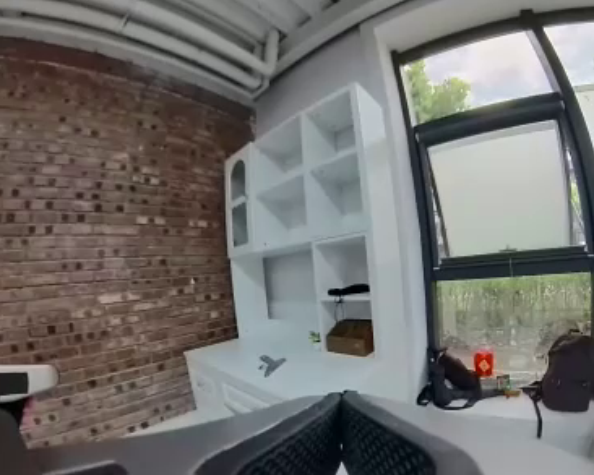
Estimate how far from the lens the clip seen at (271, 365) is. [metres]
~0.871 meters
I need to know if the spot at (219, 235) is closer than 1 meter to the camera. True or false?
false
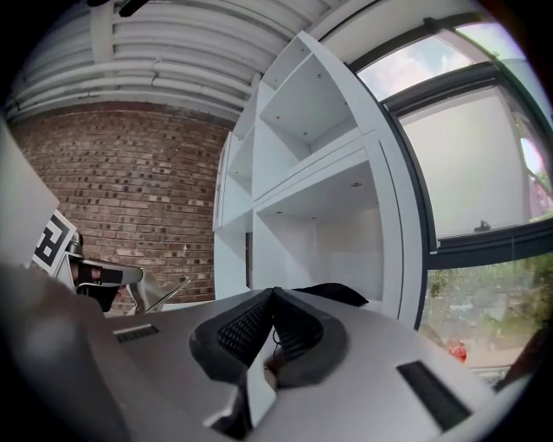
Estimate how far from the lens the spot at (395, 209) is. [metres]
~0.088 meters
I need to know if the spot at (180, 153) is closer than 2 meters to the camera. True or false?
true
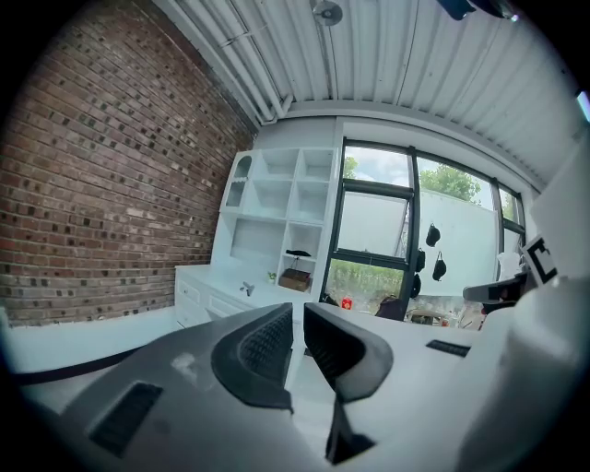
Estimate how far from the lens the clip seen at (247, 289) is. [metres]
~0.761 meters
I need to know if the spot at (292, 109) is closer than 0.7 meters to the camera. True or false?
false
